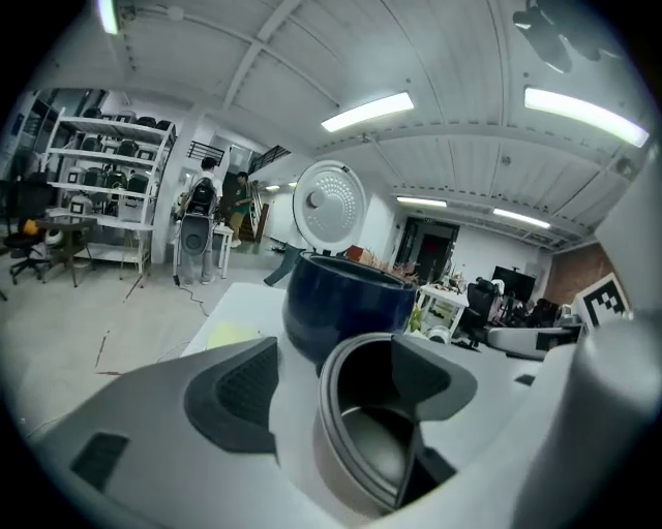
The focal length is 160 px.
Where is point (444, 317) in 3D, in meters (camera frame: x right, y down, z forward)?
(2.454, 1.264, 3.024)

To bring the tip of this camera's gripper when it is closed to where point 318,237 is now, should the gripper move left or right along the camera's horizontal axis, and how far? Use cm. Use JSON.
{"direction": "left", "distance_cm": 5.9}

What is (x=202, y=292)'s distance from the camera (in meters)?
1.541

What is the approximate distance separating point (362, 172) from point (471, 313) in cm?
363.6

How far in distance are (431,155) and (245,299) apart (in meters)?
3.128

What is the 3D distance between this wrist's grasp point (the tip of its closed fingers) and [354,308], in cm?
12.1

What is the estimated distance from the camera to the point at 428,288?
6.067 feet

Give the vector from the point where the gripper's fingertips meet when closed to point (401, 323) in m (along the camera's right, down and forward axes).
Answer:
(0.109, 0.057, 0.147)

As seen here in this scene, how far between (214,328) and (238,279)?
2358 millimetres

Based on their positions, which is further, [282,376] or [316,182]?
[316,182]

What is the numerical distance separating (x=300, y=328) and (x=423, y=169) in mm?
3495

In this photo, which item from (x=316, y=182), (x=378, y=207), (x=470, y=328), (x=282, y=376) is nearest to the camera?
(x=282, y=376)

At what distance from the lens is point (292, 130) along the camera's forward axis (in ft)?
7.803

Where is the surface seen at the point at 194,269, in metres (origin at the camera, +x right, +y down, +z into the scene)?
(-2.250, 0.107, 1.976)

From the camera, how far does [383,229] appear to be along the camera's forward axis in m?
4.216

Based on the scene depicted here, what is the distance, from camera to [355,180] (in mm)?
453

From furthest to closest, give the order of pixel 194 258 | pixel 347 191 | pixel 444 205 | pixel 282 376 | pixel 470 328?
pixel 444 205 > pixel 194 258 > pixel 470 328 > pixel 347 191 > pixel 282 376

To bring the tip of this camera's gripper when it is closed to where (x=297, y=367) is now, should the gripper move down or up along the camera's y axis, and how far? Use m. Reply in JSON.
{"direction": "down", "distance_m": 0.160}

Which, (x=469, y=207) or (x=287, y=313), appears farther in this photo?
(x=469, y=207)

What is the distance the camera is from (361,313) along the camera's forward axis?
0.748 ft

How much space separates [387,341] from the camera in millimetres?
202

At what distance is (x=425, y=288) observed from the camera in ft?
5.938

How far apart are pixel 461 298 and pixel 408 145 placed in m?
2.484

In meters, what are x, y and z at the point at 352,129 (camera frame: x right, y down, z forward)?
(0.256, -2.162, 2.067)

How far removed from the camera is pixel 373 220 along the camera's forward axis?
3.777 m

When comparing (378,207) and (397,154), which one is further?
(378,207)

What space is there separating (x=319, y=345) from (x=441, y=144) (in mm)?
2869
